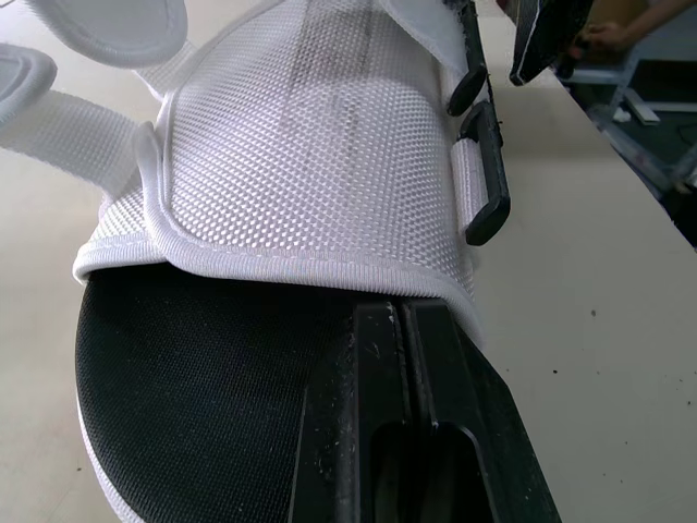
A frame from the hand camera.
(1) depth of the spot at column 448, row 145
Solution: 11.1 cm.
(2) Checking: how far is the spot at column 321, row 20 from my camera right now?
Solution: 11.7 cm.
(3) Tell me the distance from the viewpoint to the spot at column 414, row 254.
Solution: 8.4 cm.
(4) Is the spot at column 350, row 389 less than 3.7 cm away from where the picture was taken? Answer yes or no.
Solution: No.
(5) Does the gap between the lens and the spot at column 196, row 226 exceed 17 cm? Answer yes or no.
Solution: No.
